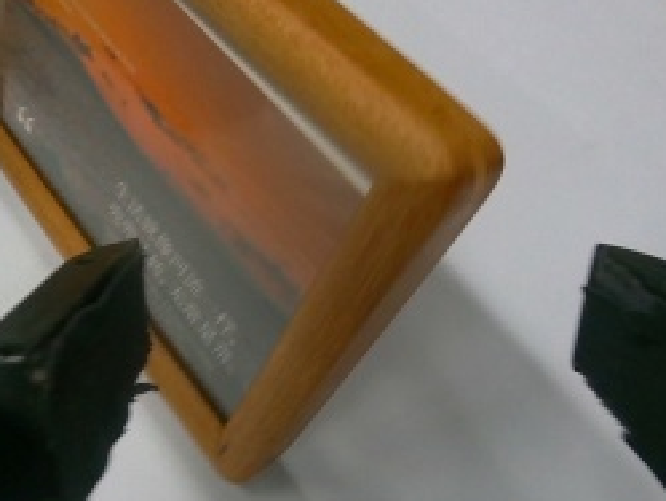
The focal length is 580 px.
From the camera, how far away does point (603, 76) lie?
284mm

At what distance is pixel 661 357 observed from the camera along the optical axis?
3.11 inches

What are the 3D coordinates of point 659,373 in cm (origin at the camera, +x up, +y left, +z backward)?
(-1.7, -4.4, -8.0)

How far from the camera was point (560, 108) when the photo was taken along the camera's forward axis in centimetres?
26.9

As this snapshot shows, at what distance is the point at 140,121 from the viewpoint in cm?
15.0

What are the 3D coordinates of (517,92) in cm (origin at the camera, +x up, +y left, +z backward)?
(7.3, -8.4, -27.1)

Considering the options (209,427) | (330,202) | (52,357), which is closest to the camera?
(52,357)

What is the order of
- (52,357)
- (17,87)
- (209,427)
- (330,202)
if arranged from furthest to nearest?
(17,87) → (209,427) → (330,202) → (52,357)

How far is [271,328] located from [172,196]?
4.4 centimetres

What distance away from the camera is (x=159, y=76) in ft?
0.46

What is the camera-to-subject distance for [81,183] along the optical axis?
178 millimetres

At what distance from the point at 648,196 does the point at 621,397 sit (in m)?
0.19

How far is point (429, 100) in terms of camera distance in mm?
106

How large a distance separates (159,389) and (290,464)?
4.6 centimetres

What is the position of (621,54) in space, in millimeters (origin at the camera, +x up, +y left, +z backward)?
(97, -142, -294)

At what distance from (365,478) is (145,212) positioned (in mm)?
102

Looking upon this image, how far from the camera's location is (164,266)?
0.16m

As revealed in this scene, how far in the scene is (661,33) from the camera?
1.007 ft

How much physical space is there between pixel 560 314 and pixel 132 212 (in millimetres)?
152

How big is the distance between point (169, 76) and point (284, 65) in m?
0.04

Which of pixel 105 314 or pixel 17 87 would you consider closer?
pixel 105 314

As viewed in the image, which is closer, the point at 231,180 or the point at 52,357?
the point at 52,357
